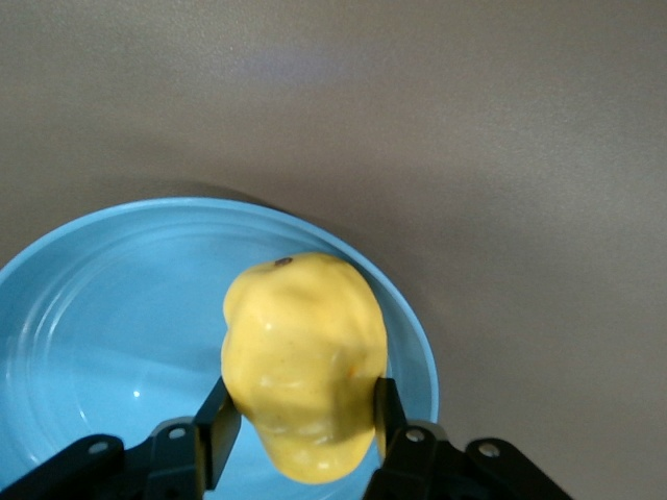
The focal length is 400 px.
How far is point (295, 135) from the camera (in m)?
0.161
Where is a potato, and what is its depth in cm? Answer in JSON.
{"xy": [301, 353], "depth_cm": 12.9}
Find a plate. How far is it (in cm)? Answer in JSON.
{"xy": [104, 313], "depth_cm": 17.1}
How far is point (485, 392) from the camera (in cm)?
20.7
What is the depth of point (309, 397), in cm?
13.0
